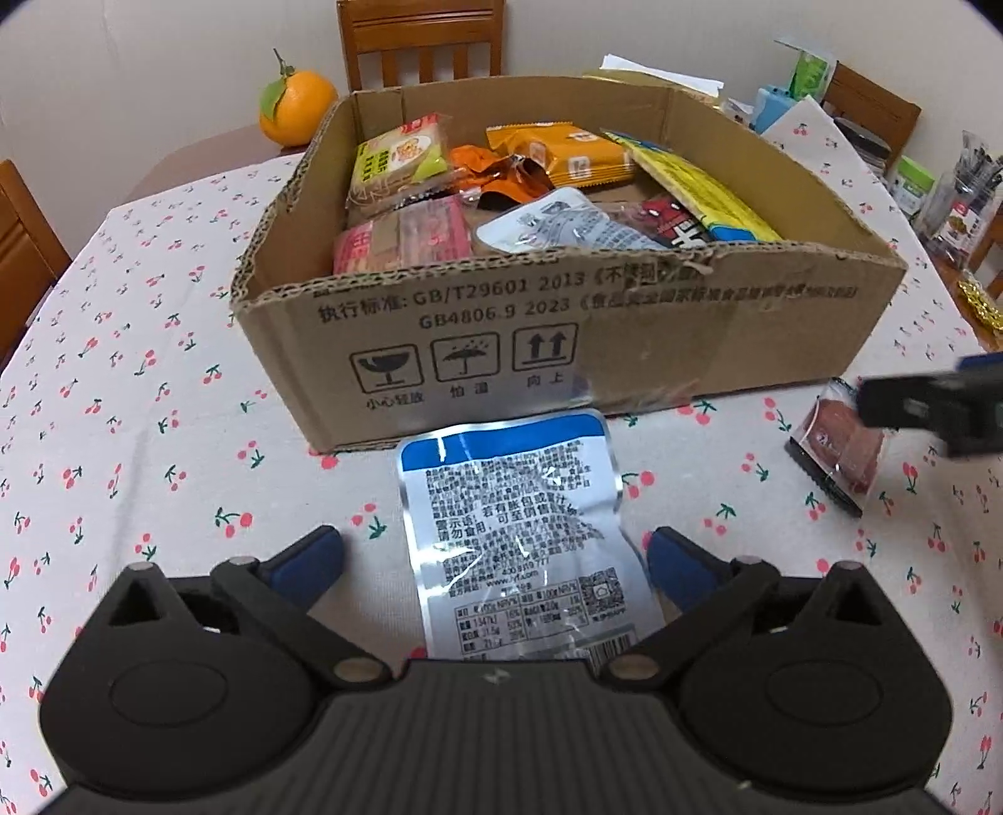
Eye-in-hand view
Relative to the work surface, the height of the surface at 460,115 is 0.040 meters.
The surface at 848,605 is 0.067 meters above the work surface.
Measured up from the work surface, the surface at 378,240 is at 0.040 meters.
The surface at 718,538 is 0.000 meters above the work surface.
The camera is 0.147 meters above the work surface.
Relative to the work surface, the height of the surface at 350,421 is 0.021 meters.
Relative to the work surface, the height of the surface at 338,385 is 0.040 meters.
